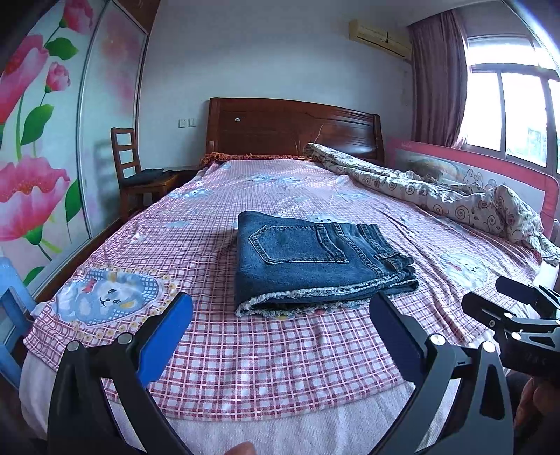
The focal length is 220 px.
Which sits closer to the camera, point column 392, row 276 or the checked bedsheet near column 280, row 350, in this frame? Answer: The checked bedsheet near column 280, row 350.
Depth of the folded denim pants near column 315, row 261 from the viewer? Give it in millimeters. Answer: 291 mm.
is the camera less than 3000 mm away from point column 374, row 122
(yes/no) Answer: Yes.
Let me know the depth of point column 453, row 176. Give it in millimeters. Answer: 1195 mm.
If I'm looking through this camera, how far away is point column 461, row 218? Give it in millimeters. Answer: 595 mm.
